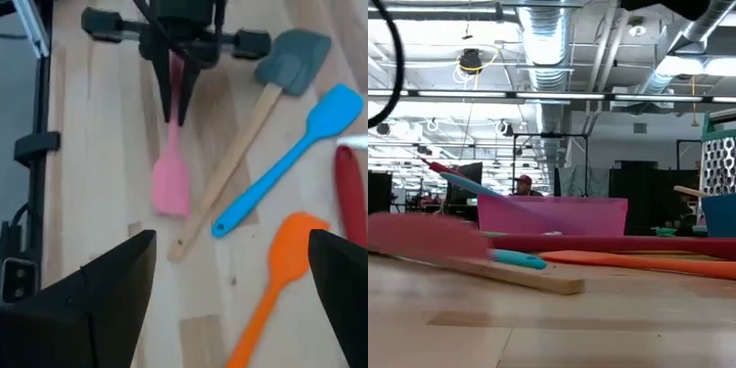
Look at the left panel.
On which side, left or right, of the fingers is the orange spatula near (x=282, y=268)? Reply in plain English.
Should be right.
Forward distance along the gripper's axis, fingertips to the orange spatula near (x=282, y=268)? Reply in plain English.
I'd say 15.5 cm.
